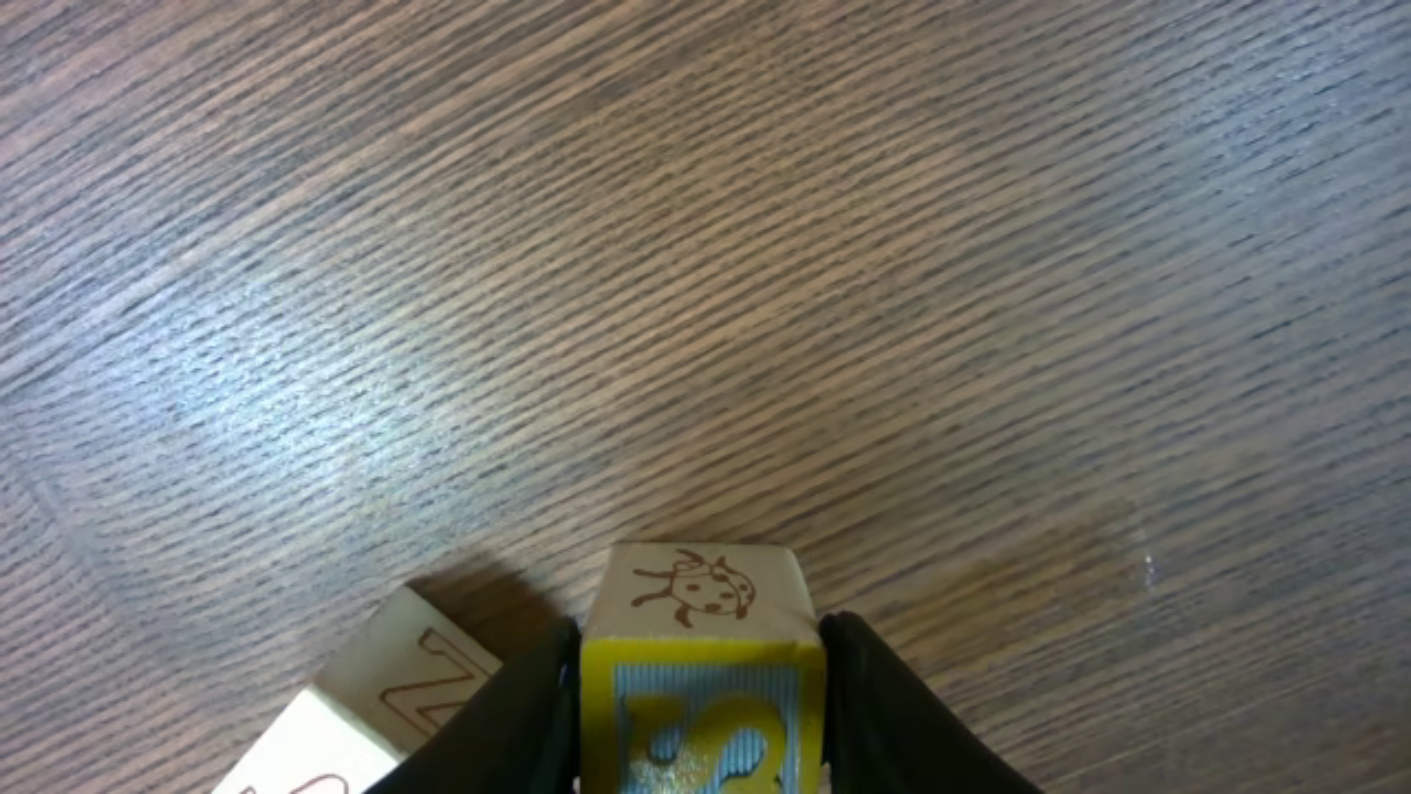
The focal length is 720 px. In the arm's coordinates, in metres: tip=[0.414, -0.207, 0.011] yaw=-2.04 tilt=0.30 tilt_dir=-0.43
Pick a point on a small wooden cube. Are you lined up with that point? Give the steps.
Small wooden cube: pixel (702, 647)
Where the gripper would land: (702, 652)
Gap right in the picture ≈ 0.000 m
Gap up in the picture ≈ 0.006 m
Picture right, in the arm's axes = (cos(yaw), sin(yaw)) = (cos(-2.04), sin(-2.04)) = (-0.452, -0.892)
Picture up, in the arm's axes = (-sin(yaw), cos(yaw)) = (0.892, -0.452)
Move = gap right · picture right + gap up · picture up = 0.000 · (-0.452, -0.892) + 0.006 · (0.892, -0.452) = (0.005, -0.003) m
New position = tip + move = (0.414, -0.207) + (0.005, -0.003) = (0.419, -0.210) m
Distance to move = √(0.005² + (-0.003)²) = 0.006 m
Lined up (within 0.02 m)? 0.006 < 0.02, so yes
